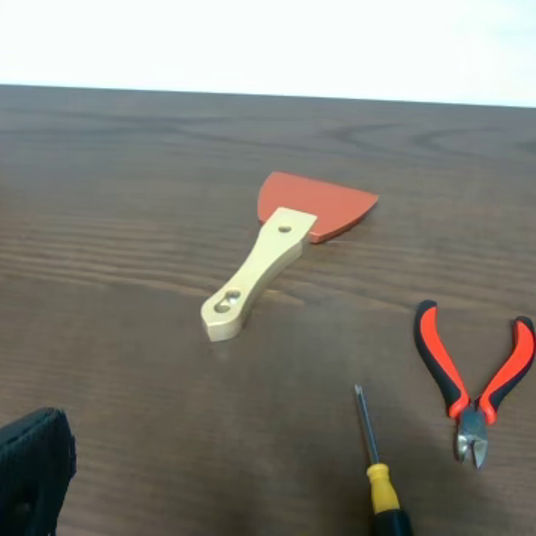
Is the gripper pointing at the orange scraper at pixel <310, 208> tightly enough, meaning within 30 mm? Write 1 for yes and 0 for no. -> 0
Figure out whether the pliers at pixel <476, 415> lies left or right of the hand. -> right
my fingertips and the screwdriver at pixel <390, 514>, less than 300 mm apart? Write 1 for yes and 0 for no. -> 1
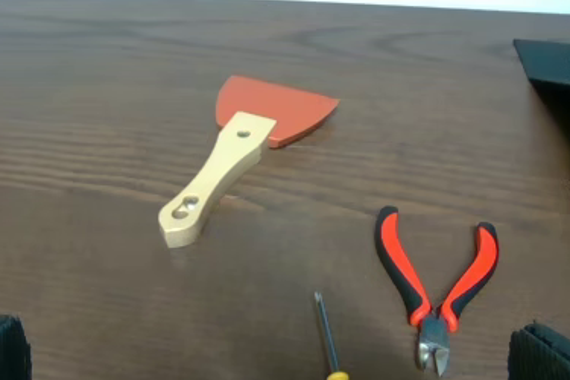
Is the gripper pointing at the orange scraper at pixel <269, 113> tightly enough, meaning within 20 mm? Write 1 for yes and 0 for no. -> 0
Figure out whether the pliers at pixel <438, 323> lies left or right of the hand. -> right
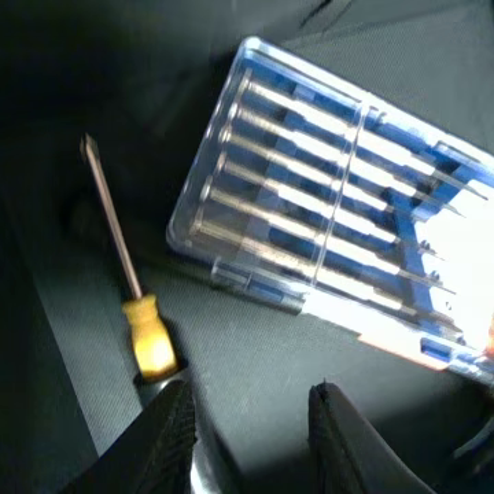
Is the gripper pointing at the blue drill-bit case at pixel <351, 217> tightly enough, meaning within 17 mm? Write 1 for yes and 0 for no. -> 0
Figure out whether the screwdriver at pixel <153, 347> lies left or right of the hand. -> left
